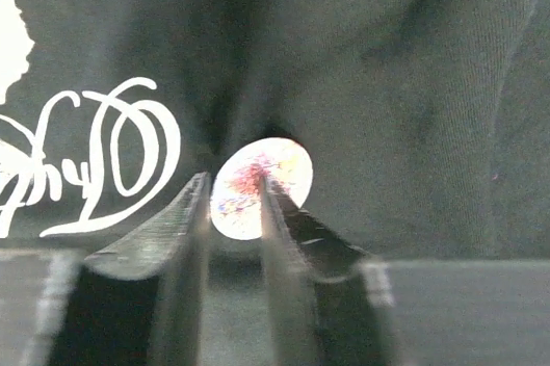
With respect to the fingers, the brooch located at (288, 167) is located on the right.
